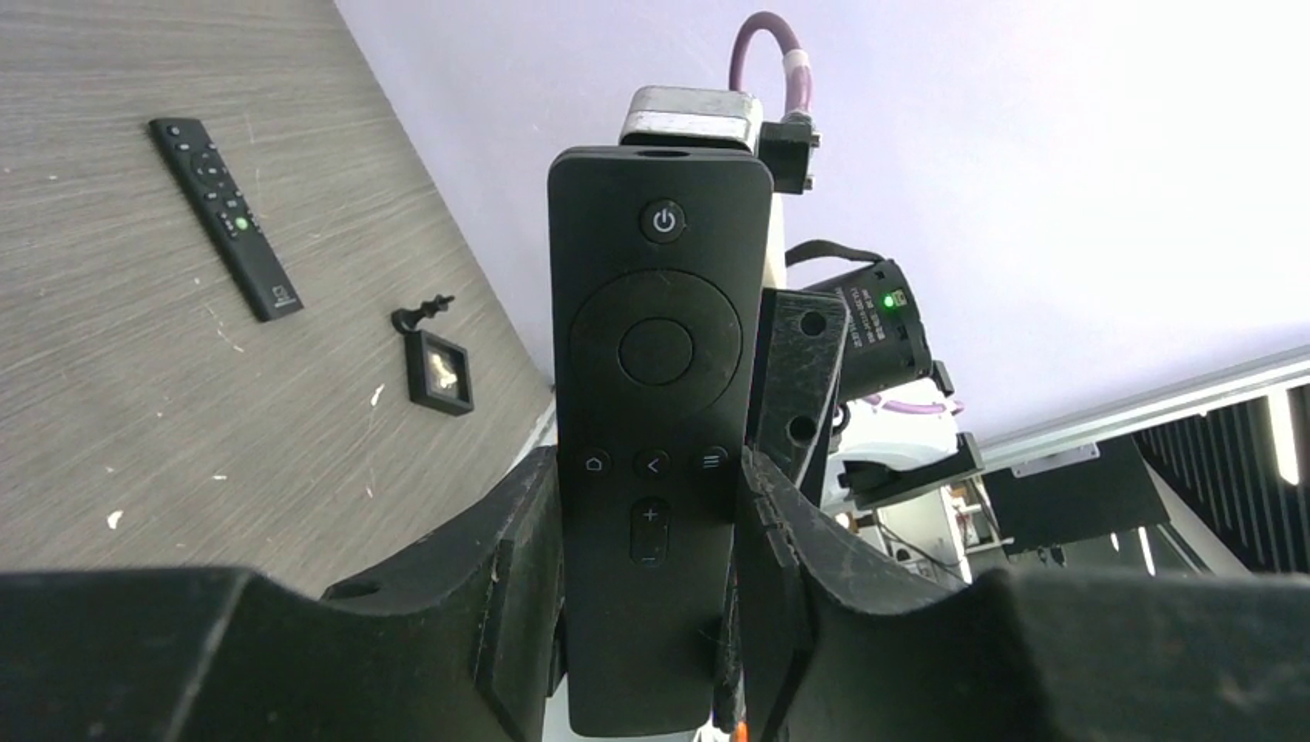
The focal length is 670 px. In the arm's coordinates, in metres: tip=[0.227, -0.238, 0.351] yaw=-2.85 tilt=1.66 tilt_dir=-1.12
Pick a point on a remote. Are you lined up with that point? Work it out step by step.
Remote: pixel (657, 207)
Where the gripper would land if lowered vertically: left of the picture
Gap right in the picture ≈ -0.051 m, ignoring height (the point only appears right of the landing spot because of the viewpoint)
Gap up in the picture ≈ -0.002 m
Picture right, in the arm's axes = (cos(yaw), sin(yaw)) = (cos(-2.85), sin(-2.85)) = (-0.958, -0.287)
Picture up, in the arm's axes = (-sin(yaw), cos(yaw)) = (0.287, -0.958)
Move = gap right × picture right + gap up × picture up = -0.051 × (-0.958, -0.287) + (-0.002) × (0.287, -0.958) = (0.048, 0.017) m
Goal = tip + move = (0.227, -0.238) + (0.048, 0.017) = (0.275, -0.221) m
Length of the move = √(0.048² + 0.017²) = 0.051 m
Lined up (within 0.02 m)? 0.051 ≥ 0.02, so no
